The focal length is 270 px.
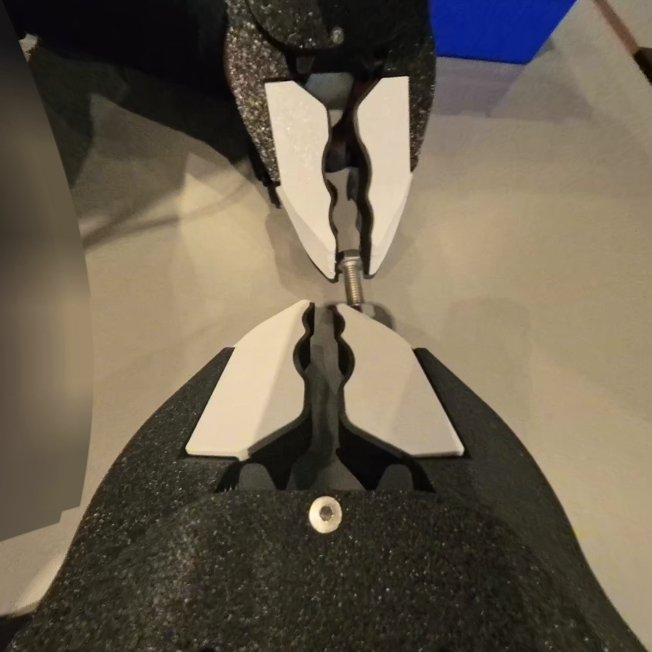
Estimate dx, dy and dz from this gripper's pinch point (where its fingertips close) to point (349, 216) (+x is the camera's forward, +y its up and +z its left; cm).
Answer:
(5.2, 6.8, -1.7)

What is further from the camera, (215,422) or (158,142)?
(158,142)

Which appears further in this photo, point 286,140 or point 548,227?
point 548,227

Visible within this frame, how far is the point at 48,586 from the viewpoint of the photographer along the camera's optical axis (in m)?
0.11

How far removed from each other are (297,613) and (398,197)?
158mm

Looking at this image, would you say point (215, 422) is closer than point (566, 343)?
Yes

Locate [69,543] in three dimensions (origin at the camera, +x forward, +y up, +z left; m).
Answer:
(0.119, -0.094, 0.111)

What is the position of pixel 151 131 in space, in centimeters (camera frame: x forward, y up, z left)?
(20.2, 14.3, 12.9)

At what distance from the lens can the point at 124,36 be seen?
189mm

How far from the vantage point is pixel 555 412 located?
0.529 ft

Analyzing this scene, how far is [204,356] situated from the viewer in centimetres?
15.2

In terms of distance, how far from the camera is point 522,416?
0.16 metres

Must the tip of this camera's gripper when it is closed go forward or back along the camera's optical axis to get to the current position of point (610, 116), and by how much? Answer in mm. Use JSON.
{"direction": "forward", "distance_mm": 122}

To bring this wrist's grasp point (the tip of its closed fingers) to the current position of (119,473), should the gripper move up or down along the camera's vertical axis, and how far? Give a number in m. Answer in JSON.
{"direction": "down", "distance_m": 0.042}

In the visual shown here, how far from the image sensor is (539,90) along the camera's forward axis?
268 millimetres

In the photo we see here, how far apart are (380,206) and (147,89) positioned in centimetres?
22.0

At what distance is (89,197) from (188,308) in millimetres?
105

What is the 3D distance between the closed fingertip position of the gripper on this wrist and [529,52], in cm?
35.0

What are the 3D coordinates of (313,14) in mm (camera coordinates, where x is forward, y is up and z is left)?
(113, 129, 5)

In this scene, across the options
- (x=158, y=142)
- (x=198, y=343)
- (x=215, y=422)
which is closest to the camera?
(x=215, y=422)

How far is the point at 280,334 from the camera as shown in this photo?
101 millimetres

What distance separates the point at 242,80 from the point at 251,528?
16.0 centimetres

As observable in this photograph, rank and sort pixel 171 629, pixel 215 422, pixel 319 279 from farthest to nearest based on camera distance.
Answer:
pixel 319 279
pixel 215 422
pixel 171 629

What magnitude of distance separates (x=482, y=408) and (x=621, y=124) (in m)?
0.38

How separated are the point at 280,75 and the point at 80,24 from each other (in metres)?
0.19

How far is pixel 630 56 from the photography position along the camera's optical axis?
306 mm

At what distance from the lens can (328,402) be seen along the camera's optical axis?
0.15m
